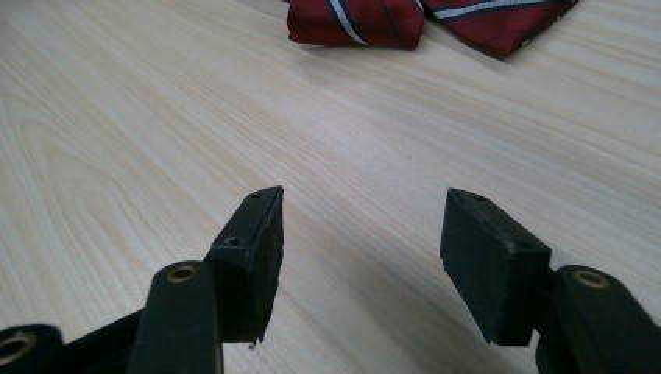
Q: what is distance of point column 205, row 198 to the camera
Report lengths in mm.
A: 160 mm
Q: Need depth of point column 53, row 289 from the camera. Report lengths in mm.
A: 158 mm
Q: Pick the farther one: point column 445, row 153 or point column 287, row 67.
A: point column 287, row 67
Q: how far away is point column 295, row 326 from the camera in this shot
Report lengths in mm.
A: 126 mm
Q: How far off is point column 53, row 289 from point column 445, row 153 in mm?
A: 189 mm
Q: Report the point-to-point distance between point column 618, row 45 and point column 295, row 326. Report lengths in mm.
A: 177 mm
Q: Range to point column 585, row 120 in mm?
A: 134 mm
